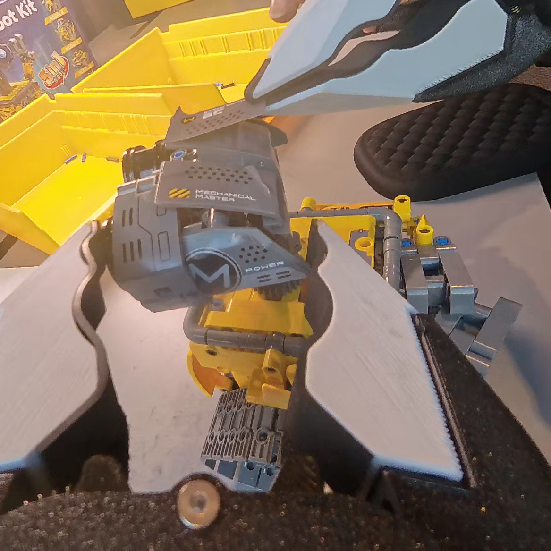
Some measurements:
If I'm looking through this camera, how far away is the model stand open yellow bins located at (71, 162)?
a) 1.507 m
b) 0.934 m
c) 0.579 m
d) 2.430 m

c)

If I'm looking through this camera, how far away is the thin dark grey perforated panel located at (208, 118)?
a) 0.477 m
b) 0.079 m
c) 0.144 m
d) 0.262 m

c)

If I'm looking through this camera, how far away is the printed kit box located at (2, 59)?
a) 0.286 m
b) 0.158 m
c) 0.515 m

c)

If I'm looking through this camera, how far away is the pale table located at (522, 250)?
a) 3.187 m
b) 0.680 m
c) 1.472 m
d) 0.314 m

d)

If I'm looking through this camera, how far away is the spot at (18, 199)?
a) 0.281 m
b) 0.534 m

b)

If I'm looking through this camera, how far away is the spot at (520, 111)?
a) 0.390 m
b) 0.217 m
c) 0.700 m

a)

